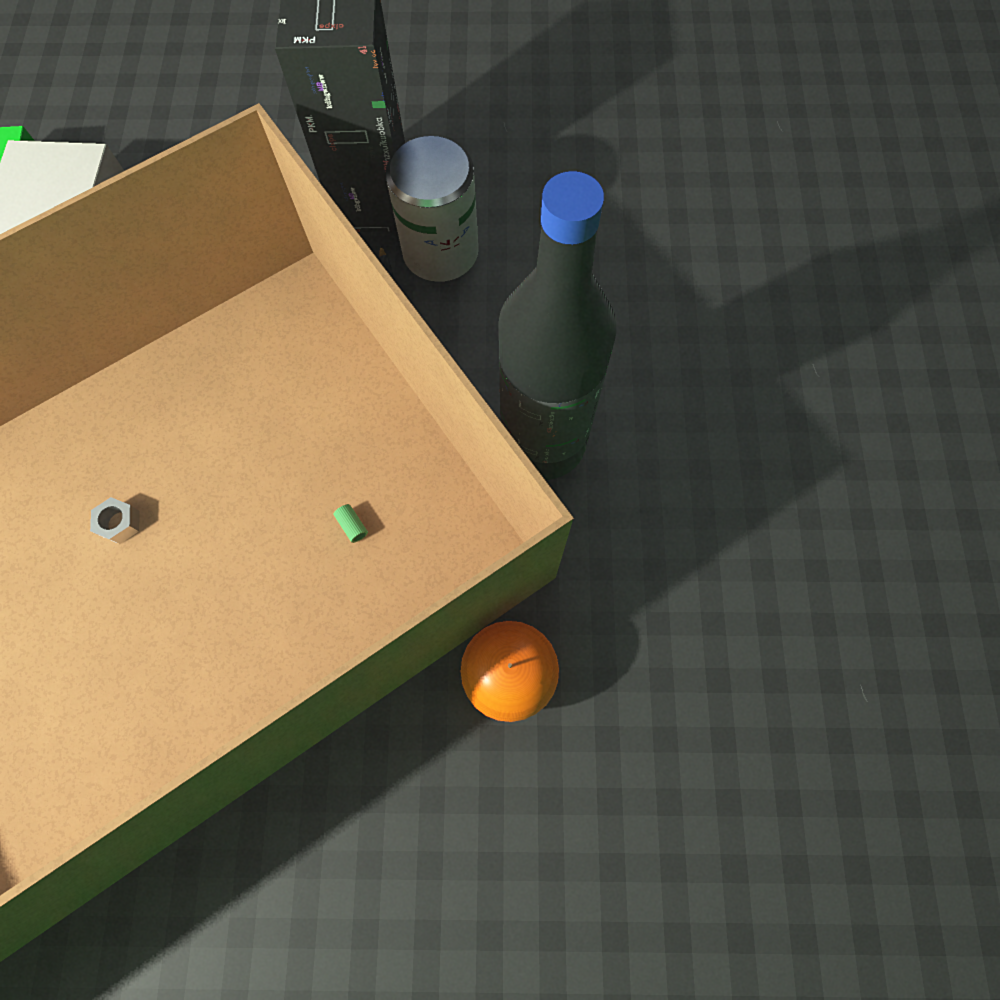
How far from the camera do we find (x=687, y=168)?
2.394 feet

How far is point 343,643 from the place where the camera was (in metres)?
0.578

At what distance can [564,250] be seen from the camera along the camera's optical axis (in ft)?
1.208

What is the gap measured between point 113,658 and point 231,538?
130mm

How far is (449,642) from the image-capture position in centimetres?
54.1

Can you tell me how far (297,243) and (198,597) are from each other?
339mm

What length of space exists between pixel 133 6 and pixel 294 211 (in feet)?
1.357

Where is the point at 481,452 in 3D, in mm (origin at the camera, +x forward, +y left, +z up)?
(541, 14, 36)

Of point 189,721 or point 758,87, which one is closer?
point 189,721

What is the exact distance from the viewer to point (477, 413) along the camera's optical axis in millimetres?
477

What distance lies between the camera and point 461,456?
628mm

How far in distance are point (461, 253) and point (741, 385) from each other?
28.3 cm

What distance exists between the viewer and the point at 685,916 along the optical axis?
51.7 centimetres

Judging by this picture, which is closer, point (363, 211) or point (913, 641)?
point (913, 641)

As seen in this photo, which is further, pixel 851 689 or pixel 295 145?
pixel 295 145

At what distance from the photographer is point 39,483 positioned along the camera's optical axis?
2.049ft

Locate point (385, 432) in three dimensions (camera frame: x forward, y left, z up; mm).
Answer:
(637, 102, 60)
